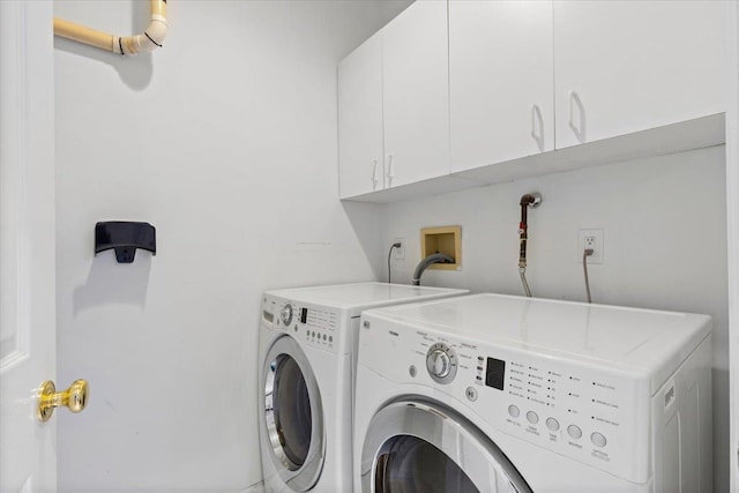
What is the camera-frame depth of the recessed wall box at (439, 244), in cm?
172.8
